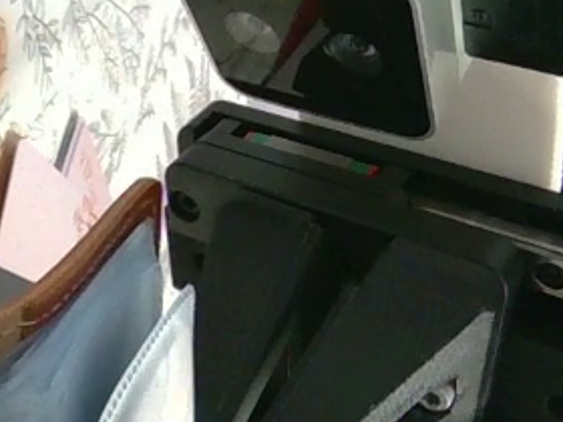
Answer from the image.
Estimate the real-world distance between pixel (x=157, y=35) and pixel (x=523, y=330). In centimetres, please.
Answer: 26.3 cm
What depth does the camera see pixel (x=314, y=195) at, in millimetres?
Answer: 173 mm
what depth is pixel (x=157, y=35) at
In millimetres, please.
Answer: 396 mm
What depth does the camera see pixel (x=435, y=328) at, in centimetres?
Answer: 15.1 cm
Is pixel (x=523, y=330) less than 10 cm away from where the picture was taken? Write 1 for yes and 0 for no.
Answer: 0
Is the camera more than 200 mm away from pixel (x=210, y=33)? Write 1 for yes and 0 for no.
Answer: 0
